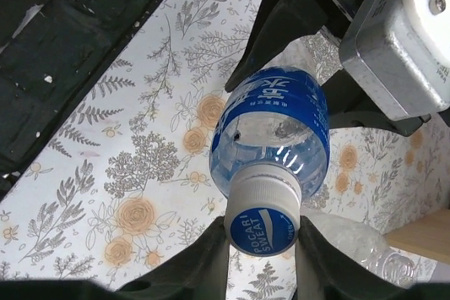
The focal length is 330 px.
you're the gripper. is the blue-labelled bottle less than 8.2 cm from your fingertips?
Yes.

